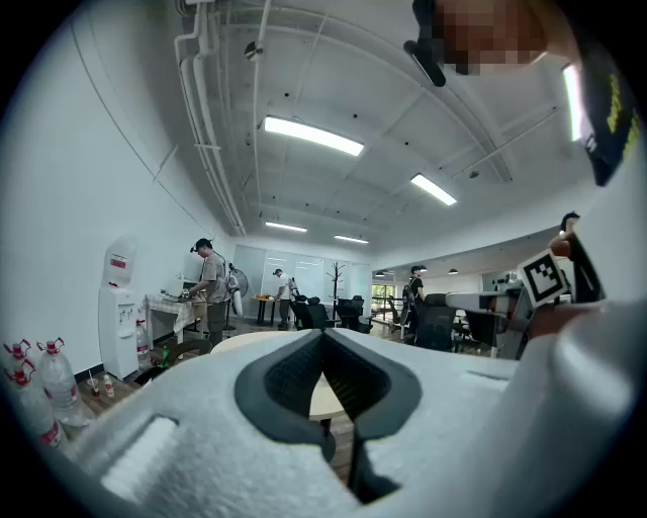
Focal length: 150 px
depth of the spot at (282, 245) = 18 feet.
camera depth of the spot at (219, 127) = 6 feet.
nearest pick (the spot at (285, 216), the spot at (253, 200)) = The spot at (253, 200).
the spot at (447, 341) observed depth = 5 feet.
